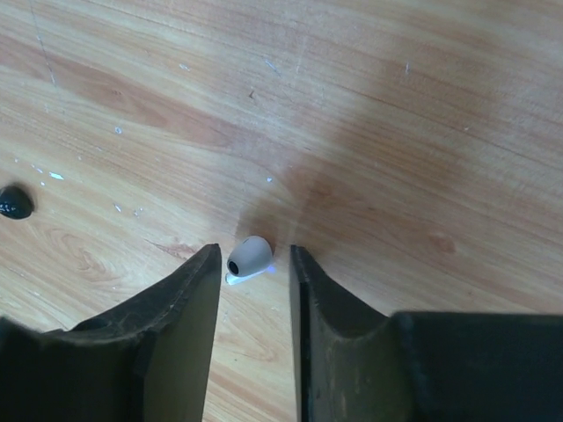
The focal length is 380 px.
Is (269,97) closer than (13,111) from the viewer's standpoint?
Yes

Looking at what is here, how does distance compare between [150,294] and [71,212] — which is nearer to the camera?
[150,294]

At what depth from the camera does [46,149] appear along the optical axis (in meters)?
0.177

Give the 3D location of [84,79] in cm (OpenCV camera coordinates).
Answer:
(-8.0, -5.4, 15.0)

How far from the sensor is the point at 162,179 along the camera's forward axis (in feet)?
0.522

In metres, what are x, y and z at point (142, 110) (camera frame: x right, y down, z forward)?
(-0.055, -0.040, 0.147)

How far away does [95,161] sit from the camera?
0.168m

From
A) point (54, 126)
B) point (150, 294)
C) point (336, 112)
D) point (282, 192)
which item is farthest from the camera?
point (54, 126)

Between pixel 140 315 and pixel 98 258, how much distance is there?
0.141m

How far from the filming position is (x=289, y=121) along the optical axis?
128 millimetres

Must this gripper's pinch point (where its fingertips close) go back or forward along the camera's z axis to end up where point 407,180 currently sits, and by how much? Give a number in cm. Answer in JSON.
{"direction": "back", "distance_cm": 2.6}

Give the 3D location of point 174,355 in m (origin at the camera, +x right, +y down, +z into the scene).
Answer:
(-0.023, 0.031, 0.079)

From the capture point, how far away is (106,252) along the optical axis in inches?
7.72

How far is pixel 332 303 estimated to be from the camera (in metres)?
0.086

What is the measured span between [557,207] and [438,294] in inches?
1.85

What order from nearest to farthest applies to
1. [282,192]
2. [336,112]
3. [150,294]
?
[150,294] → [336,112] → [282,192]

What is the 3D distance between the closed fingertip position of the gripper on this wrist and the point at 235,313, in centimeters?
4.7

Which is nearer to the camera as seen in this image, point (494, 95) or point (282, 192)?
point (494, 95)

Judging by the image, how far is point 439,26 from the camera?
0.101 meters

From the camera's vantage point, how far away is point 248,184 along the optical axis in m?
0.145

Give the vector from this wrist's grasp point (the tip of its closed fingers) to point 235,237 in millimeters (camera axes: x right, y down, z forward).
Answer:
(-8, -6, 11)

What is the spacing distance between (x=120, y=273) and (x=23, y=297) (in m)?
0.109

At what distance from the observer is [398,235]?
133mm

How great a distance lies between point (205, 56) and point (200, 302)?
82 millimetres

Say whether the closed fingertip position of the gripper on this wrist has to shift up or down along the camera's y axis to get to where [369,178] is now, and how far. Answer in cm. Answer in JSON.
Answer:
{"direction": "up", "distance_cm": 2.8}

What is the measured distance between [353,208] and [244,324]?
0.086m

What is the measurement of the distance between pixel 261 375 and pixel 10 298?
0.195 metres
